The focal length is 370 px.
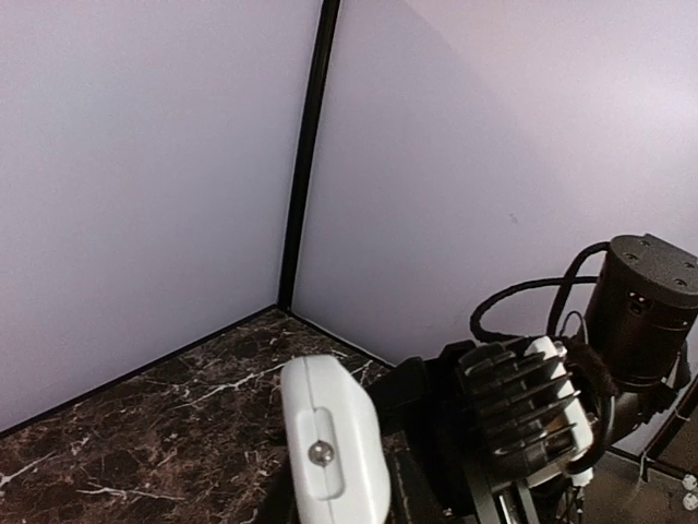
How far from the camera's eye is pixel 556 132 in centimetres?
57.3

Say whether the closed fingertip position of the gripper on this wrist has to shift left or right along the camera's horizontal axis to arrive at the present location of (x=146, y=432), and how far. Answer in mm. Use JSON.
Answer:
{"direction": "left", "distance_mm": 327}

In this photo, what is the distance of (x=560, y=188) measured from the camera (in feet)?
1.96

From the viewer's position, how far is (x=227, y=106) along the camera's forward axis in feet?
2.18

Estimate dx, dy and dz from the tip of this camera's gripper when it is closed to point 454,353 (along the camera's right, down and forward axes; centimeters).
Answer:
(5.2, -1.1, 7.9)

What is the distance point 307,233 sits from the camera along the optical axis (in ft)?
3.21

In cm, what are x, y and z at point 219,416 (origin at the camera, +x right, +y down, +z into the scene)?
(-21.3, 27.1, 60.4)

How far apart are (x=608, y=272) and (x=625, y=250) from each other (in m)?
0.02

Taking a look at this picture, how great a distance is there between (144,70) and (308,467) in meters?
0.63

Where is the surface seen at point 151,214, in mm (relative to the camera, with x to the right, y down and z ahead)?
(-340, -88, 613)

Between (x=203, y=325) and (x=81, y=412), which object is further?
(x=203, y=325)

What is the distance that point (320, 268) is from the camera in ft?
3.22

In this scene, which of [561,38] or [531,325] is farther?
[531,325]

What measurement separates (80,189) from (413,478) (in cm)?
61.0

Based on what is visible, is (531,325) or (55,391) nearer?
(55,391)

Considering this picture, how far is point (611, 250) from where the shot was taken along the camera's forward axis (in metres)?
0.14

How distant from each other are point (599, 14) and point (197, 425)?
102.3 centimetres

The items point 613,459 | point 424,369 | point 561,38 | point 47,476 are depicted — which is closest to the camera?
point 424,369

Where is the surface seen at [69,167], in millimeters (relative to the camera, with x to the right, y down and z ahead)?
(-410, -145, 451)

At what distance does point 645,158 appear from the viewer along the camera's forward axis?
0.49m

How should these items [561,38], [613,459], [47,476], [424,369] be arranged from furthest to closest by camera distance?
[613,459]
[561,38]
[47,476]
[424,369]

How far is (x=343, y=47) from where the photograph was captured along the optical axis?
2.544ft

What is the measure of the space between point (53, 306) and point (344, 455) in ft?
2.08

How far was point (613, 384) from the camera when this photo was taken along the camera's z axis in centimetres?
13.6

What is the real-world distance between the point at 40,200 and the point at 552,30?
903 mm

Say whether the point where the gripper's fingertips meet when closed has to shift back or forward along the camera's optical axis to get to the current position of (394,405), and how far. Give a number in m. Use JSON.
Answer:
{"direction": "forward", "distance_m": 0.067}

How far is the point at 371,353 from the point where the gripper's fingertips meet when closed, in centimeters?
87.7
